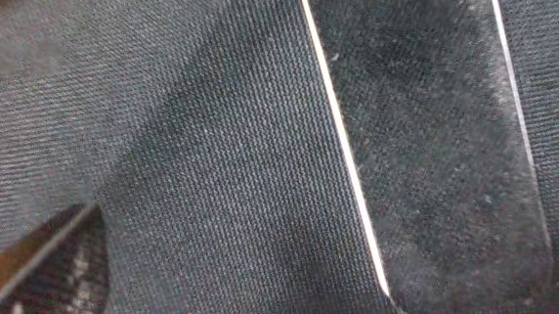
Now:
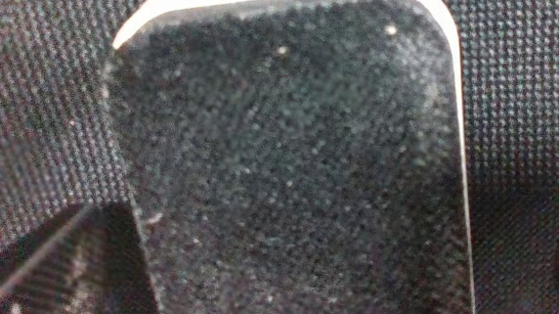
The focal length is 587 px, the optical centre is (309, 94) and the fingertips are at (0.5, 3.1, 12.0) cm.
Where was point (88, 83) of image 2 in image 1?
[278, 14]
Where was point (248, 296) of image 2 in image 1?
[387, 98]
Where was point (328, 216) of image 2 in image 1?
[426, 46]
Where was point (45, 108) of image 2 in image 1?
[256, 31]
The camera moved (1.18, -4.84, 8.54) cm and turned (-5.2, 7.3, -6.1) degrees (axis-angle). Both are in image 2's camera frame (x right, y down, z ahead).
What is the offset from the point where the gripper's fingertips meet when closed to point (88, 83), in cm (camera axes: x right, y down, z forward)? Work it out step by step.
Match in image 1: (278, 14)
Lens distortion: small
Without the rotation = (278, 14) rotated by (5.2, -7.3, 6.1) degrees = (213, -50)
Shift in y = -50 - 83 = -133 px
Pixels from centre = -50 - 94 = -144 px
Depth = (focal length * move down - pixels from centre * move ahead) / shift = (587 * (-4.84) - (-144) * 8.54) / (-133) = (-2841.08 - (-1229.76)) / (-133) = -1611.32 / (-133) = 12.1 cm
Right of the camera = (x - centre x) * depth / focal length = (88 - 309) * 12.1 / 587 = -4.6 cm
Down from the camera = (y - centre y) * depth / focal length = (83 - 94) * 12.1 / 587 = -0.2 cm
From the fingertips = (right, down, depth) - fingertips = (-4.6, -0.2, 12.1) - (0.5, 3.1, 12.0) = (-5.1, -3.3, 0.1) cm
If I closed now, would that point be between the fingertips? no
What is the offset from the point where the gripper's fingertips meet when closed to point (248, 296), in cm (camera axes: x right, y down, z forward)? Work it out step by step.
Match in image 1: (387, 98)
Lens distortion: small
Without the rotation = (387, 98) rotated by (5.2, -7.3, 6.1) degrees = (314, 49)
Shift in y = 49 - 296 = -247 px
Pixels from centre = 49 - 94 = -45 px
Depth = (focal length * move down - pixels from centre * move ahead) / shift = (587 * (-4.84) - (-45) * 8.54) / (-247) = (-2841.08 - (-384.3)) / (-247) = -2456.78 / (-247) = 9.9 cm
Right of the camera = (x - centre x) * depth / focal length = (248 - 309) * 9.9 / 587 = -1.0 cm
Down from the camera = (y - centre y) * depth / focal length = (296 - 94) * 9.9 / 587 = 3.4 cm
From the fingertips = (right, down, depth) - fingertips = (-1.0, 3.4, 9.9) - (0.5, 3.1, 12.0) = (-1.5, 0.3, -2.1) cm
If I closed now, would that point be between the fingertips? yes
